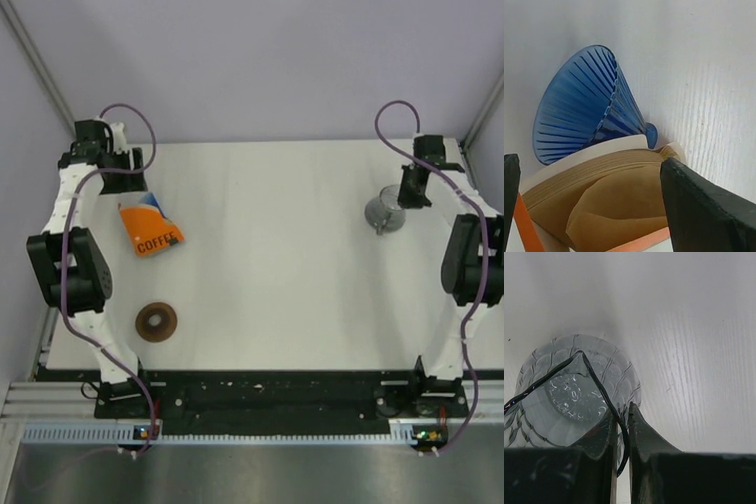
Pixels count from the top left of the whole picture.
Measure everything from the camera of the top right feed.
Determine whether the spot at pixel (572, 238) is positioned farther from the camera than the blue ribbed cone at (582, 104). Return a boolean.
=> False
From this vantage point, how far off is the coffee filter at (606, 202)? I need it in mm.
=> About 210mm
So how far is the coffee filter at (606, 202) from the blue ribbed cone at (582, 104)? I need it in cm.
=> About 9.1cm
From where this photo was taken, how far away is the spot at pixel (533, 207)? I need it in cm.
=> About 18.9cm
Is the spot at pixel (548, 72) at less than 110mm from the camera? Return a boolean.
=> False
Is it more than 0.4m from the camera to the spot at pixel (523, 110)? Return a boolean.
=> False
